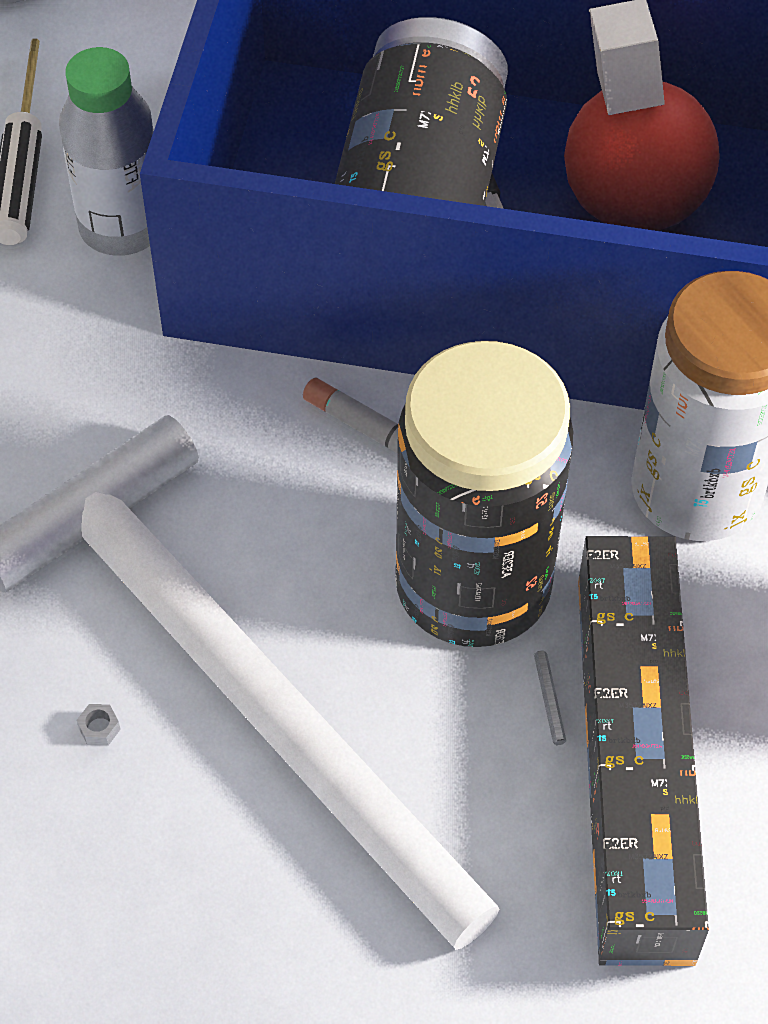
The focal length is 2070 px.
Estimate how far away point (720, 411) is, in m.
0.871
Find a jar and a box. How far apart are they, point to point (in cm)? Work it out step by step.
Jar: pixel (707, 411), depth ≈ 87.3 cm
Box: pixel (640, 755), depth ≈ 86.0 cm
Gap across the image ≈ 14.7 cm
Depth gap = 87.3 - 86.0 = 1.3 cm
Total distance = √(gap across the image² + depth gap²) = √(14.7² + 1.3²) = 14.8 cm
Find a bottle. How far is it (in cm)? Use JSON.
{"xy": [106, 151], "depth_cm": 98.9}
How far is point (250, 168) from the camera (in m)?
1.082
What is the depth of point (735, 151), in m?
1.089
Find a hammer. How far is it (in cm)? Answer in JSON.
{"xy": [237, 663], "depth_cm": 90.1}
